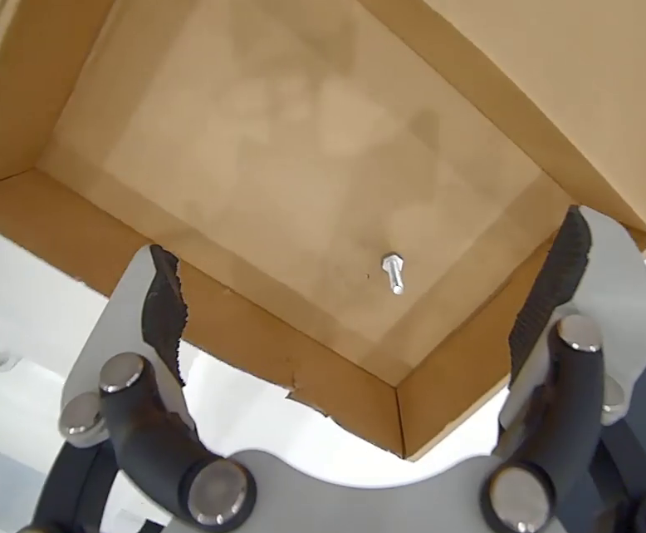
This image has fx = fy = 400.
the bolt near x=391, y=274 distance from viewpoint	278 mm
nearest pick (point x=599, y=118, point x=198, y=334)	Point x=599, y=118
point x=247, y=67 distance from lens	229 mm
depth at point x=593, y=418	67 mm
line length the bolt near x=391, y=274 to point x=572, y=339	203 mm
